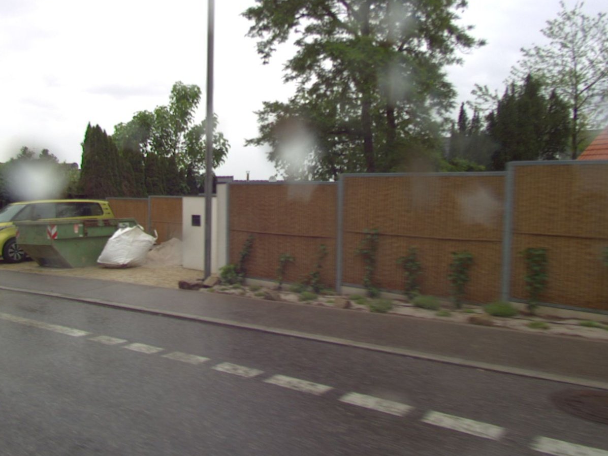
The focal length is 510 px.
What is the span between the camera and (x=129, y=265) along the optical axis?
12437 mm

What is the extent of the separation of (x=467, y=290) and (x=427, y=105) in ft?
35.7

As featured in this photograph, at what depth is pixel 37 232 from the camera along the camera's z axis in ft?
40.3

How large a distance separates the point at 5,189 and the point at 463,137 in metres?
20.6

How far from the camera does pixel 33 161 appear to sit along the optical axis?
17.9m

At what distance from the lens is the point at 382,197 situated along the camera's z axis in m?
8.08

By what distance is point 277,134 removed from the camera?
17270 millimetres

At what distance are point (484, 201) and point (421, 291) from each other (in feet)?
5.05

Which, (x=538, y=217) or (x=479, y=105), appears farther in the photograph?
(x=479, y=105)

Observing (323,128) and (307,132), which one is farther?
(307,132)

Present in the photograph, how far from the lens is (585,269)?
671 cm

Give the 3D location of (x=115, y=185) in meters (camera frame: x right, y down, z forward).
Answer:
(-8.74, -1.92, 22.58)

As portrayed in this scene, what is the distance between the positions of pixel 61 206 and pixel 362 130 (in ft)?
38.2

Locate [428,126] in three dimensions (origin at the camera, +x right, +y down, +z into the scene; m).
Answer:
(4.09, -3.28, 17.59)

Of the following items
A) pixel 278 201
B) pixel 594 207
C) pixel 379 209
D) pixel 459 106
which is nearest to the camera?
pixel 594 207

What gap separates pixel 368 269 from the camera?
827cm

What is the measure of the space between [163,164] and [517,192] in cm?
2290

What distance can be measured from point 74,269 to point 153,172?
575 inches

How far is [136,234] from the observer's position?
1275 centimetres

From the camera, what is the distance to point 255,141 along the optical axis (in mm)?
17054

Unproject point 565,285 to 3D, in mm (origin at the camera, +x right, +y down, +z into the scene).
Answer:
(3192, 691, 6826)

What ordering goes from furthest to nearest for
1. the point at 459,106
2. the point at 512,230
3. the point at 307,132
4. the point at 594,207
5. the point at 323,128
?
1. the point at 459,106
2. the point at 307,132
3. the point at 323,128
4. the point at 512,230
5. the point at 594,207

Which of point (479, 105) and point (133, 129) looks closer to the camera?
point (133, 129)
